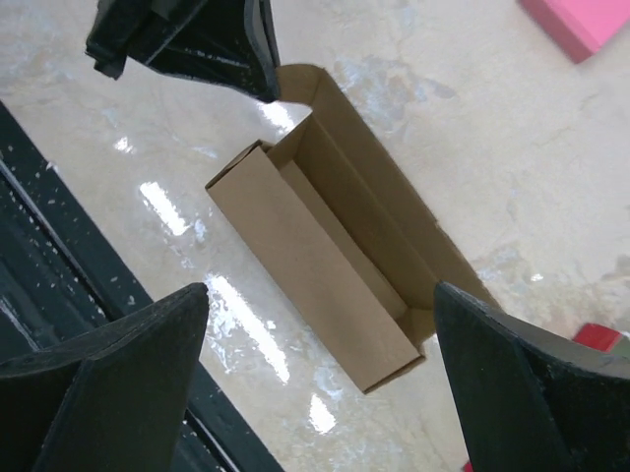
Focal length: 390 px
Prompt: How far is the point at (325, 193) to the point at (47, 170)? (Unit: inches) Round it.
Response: ~10 in

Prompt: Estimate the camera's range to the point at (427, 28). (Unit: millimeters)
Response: ~361 mm

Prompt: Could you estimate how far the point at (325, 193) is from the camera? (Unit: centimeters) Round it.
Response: ~33 cm

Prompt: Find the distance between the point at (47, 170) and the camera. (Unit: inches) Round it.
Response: ~14 in

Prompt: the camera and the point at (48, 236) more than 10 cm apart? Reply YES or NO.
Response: YES

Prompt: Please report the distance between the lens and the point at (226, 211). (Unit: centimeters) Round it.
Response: ~26 cm

